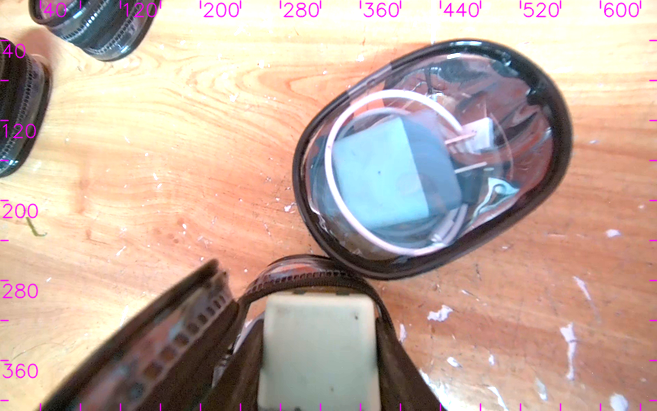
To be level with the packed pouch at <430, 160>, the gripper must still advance 0.026 meters.
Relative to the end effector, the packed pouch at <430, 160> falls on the right.
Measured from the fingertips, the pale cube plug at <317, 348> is 0.019 meters away.
